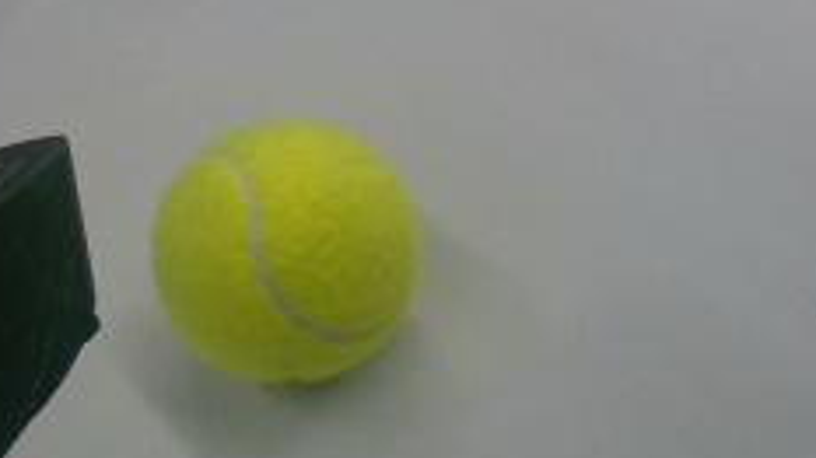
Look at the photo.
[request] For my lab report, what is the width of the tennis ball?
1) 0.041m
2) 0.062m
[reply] 2) 0.062m
